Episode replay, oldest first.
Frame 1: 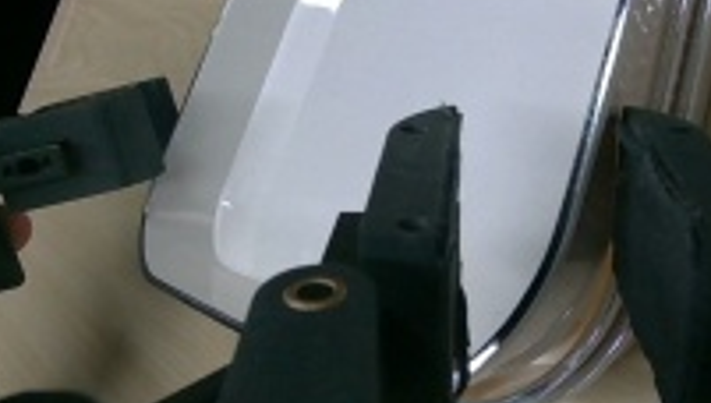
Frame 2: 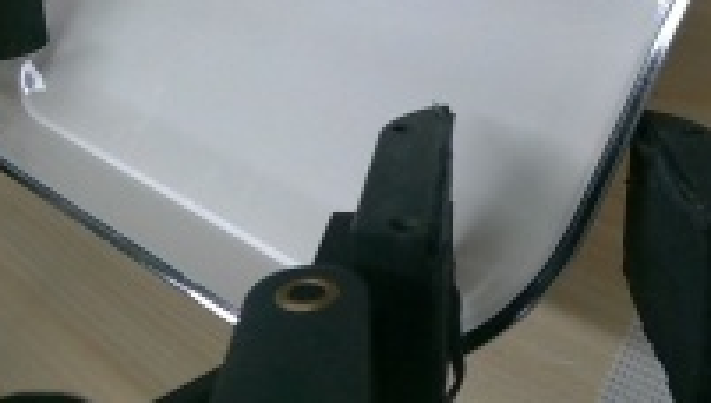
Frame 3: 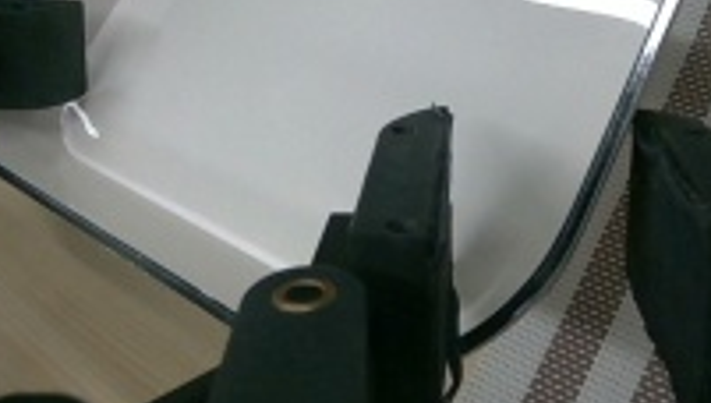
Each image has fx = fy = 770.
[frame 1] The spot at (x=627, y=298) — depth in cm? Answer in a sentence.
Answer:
The spot at (x=627, y=298) lies at roughly 8.9 centimetres from the camera.
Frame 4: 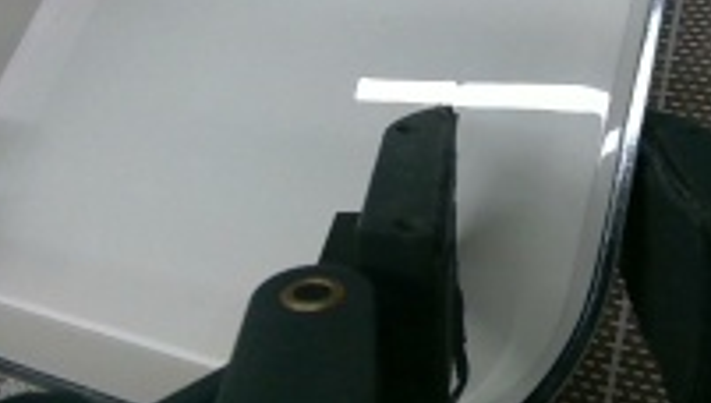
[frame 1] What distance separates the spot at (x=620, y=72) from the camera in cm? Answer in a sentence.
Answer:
The image puts the spot at (x=620, y=72) at a depth of 9.3 centimetres.
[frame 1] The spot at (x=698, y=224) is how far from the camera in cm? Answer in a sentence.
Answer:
The spot at (x=698, y=224) has a depth from the camera of 6.8 centimetres.
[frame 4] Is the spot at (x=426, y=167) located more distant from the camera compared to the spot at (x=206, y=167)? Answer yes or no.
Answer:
no
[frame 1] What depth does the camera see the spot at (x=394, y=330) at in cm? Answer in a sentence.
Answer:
In camera coordinates, the spot at (x=394, y=330) has a depth of 7.5 centimetres.
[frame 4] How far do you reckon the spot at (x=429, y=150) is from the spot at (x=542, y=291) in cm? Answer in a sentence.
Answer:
Going straight from the spot at (x=429, y=150) to the spot at (x=542, y=291) covers 2.4 centimetres.
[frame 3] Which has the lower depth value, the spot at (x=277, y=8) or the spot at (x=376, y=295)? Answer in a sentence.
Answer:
Looking at the spot at (x=277, y=8) and the spot at (x=376, y=295), the camera sits closer to the spot at (x=376, y=295).
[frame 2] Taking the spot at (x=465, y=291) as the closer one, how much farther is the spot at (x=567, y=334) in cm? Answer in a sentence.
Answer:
The camera's distance to the spot at (x=567, y=334) is greater than its distance to the spot at (x=465, y=291) by 7.0 centimetres.
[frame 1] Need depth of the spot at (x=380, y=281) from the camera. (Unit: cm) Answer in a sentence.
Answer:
The distance between the camera and the spot at (x=380, y=281) comes out to 7.5 centimetres.
